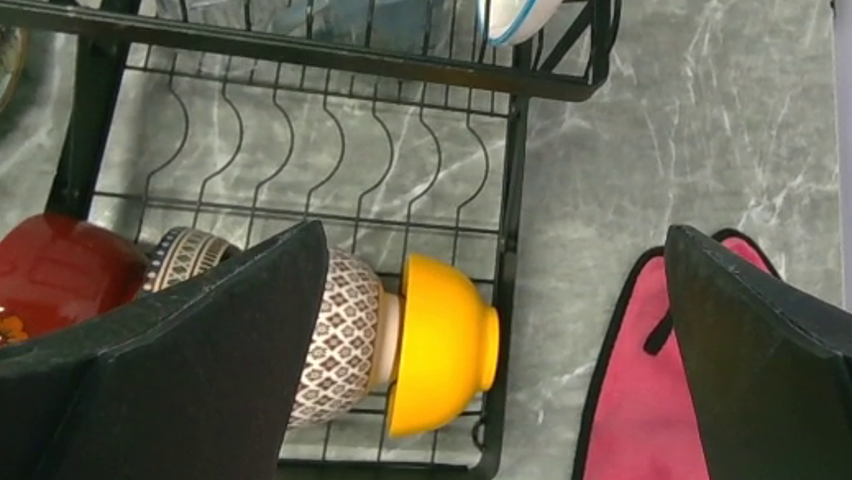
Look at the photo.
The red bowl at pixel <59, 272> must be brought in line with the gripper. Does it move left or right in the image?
right
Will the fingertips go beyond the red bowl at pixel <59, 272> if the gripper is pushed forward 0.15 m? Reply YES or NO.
YES
